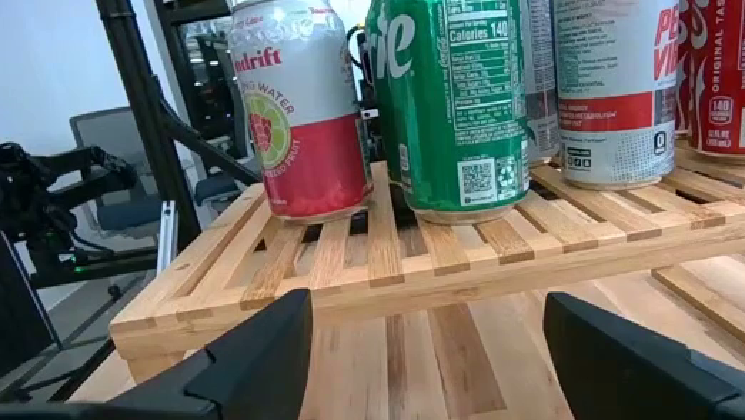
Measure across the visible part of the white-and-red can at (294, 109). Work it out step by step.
True span: about 6.0 cm
Endpoints: (249, 118), (356, 98)
Span in the image = sqrt((356 - 249)^2 + (118 - 98)^2) = 109 px
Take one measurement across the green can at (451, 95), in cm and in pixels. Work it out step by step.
True span: about 6.2 cm
Endpoints: (391, 99), (524, 92)
Span in the image = sqrt((524 - 391)^2 + (99 - 92)^2) = 133 px
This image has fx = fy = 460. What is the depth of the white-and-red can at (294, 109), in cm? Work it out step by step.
Depth = focal length * true span / span in the image = 460 * 6.0 / 109 = 25.3 cm
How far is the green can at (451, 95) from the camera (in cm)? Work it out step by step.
Depth = focal length * true span / span in the image = 460 * 6.2 / 133 = 21.4 cm
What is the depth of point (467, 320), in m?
0.461
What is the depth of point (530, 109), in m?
0.300
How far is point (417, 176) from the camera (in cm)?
22.8
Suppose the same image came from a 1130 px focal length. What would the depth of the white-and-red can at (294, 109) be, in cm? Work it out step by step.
Depth = focal length * true span / span in the image = 1130 * 6.0 / 109 = 62.2 cm
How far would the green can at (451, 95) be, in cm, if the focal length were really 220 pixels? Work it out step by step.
Depth = focal length * true span / span in the image = 220 * 6.2 / 133 = 10.3 cm
